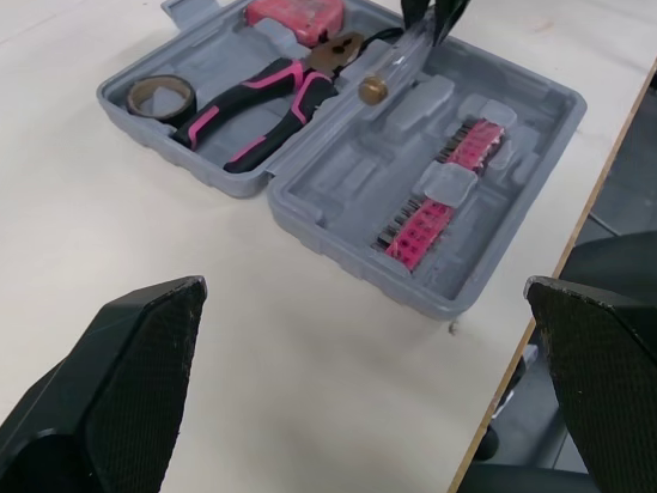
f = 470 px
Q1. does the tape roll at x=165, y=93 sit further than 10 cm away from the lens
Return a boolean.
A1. true

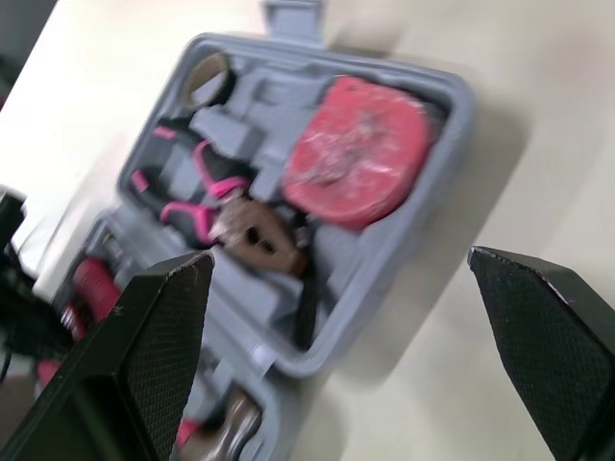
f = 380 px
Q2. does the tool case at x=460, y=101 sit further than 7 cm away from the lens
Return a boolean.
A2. true

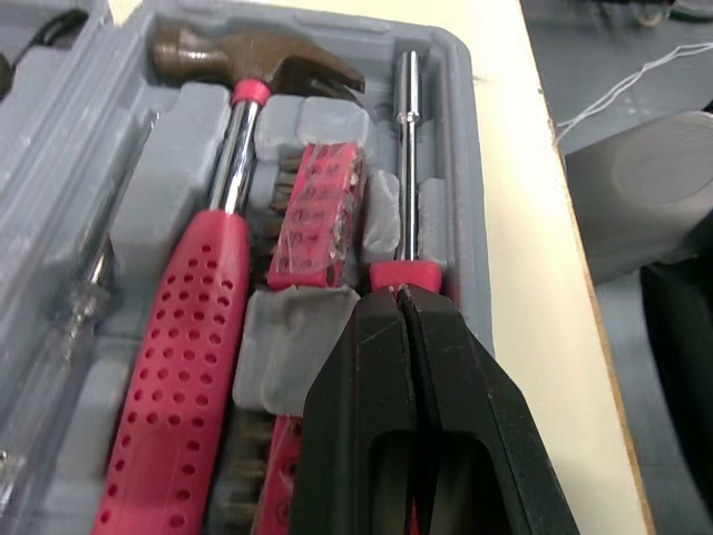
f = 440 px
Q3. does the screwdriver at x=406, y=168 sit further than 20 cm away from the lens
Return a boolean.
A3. false

